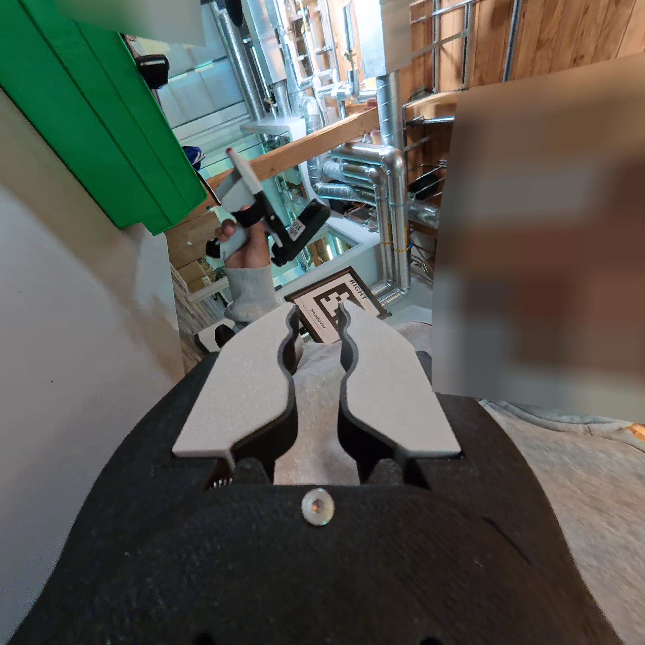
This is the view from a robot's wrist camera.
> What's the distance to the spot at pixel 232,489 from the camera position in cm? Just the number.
5.2
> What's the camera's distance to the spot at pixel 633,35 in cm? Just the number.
158.2
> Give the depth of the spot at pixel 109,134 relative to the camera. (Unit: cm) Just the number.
25.3
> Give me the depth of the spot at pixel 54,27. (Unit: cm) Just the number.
20.9
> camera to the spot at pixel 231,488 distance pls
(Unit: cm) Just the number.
5.2
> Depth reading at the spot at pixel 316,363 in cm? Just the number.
38.7
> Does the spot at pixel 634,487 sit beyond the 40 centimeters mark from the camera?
no
